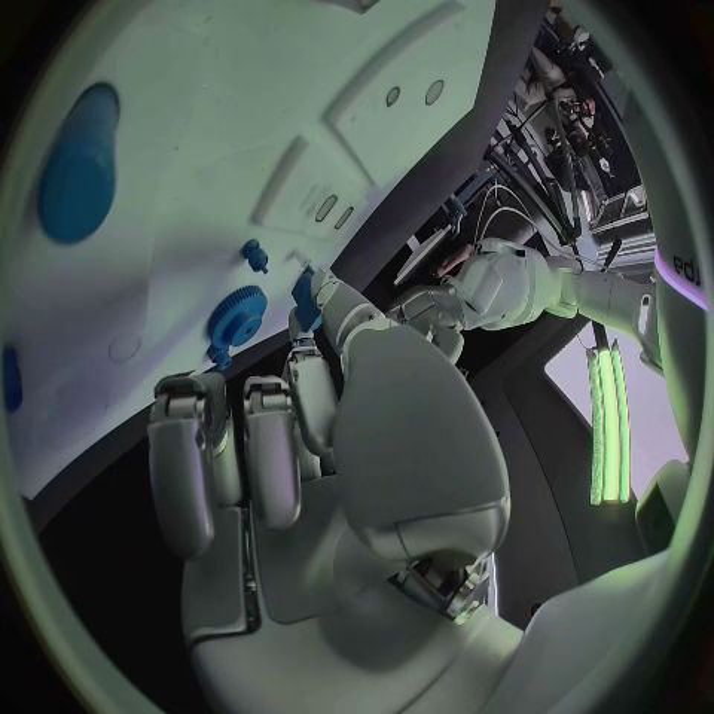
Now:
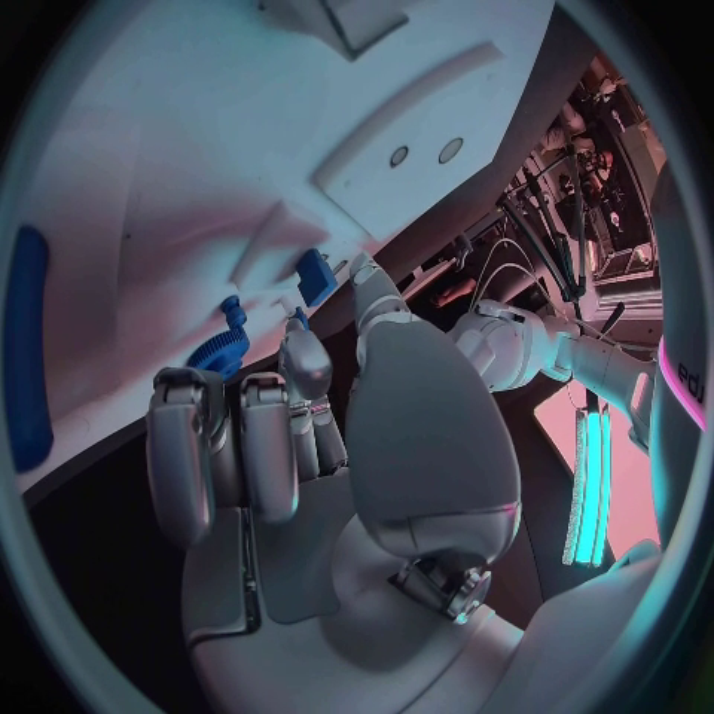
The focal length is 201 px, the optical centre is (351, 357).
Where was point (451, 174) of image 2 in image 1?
[438, 119]
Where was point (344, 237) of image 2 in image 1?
[351, 180]
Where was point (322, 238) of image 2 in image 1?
[332, 178]
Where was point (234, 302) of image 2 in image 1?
[255, 245]
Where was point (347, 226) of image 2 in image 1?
[352, 170]
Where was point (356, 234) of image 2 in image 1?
[360, 179]
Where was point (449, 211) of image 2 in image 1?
[440, 164]
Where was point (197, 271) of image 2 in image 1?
[224, 202]
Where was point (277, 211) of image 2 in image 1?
[296, 145]
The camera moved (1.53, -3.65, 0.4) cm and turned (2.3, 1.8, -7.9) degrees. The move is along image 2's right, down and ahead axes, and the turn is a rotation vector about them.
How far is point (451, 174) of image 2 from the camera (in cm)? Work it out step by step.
Same point in image 1: (438, 119)
Lens distortion: too large to triangulate
Depth ≈ 13.3 cm
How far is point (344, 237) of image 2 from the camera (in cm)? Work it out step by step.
Same point in image 1: (351, 180)
Lens distortion: too large to triangulate
Depth ≈ 13.9 cm
